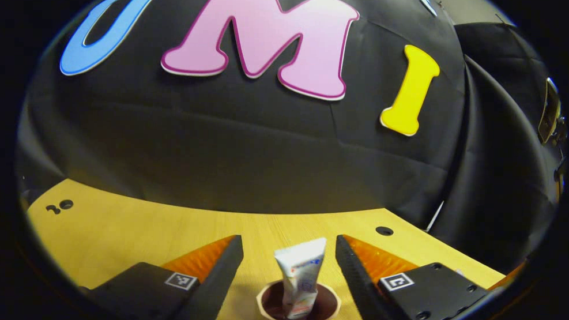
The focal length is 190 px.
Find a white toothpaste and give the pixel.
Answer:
(300, 282)

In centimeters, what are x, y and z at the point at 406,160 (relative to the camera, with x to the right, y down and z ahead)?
(37.1, 0.1, 47.8)

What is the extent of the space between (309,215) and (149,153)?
43.8 centimetres

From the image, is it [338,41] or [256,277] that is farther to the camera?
[338,41]

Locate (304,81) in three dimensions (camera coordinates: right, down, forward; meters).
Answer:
(0.037, -0.169, 0.318)

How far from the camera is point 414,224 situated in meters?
0.60

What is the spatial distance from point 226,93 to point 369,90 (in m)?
0.31

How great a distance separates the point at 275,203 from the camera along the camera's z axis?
0.44 m

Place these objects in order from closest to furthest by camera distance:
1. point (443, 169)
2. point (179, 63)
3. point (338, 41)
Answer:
point (179, 63), point (338, 41), point (443, 169)

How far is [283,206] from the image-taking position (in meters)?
0.45

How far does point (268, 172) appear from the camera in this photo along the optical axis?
0.39m

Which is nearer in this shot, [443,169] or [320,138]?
[320,138]

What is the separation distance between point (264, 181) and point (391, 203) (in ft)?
1.49

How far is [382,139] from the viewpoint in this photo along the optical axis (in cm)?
42.7

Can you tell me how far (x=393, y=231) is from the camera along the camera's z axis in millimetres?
420

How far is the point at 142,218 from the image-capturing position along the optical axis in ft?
0.99

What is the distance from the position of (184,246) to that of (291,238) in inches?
9.08

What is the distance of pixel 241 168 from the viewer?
372mm
